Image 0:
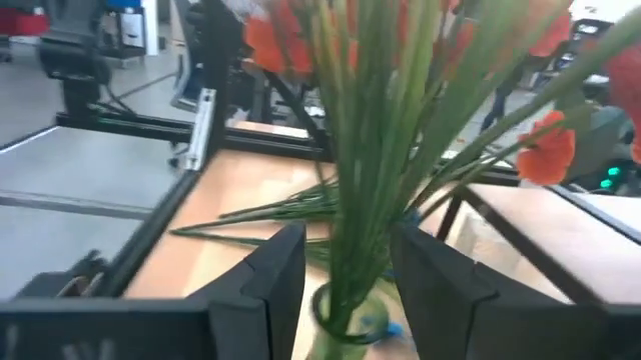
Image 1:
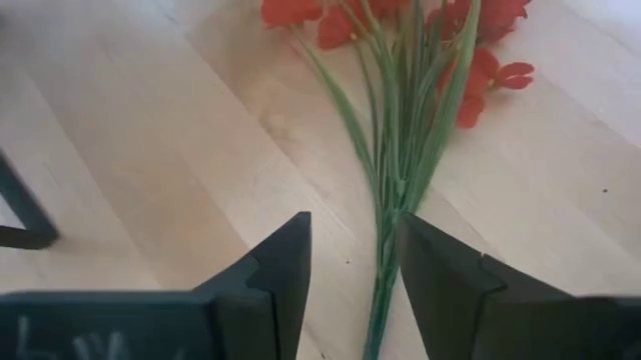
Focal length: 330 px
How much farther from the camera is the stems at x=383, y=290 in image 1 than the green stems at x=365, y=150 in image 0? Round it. 6 cm
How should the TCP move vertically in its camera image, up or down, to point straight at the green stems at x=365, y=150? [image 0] Up
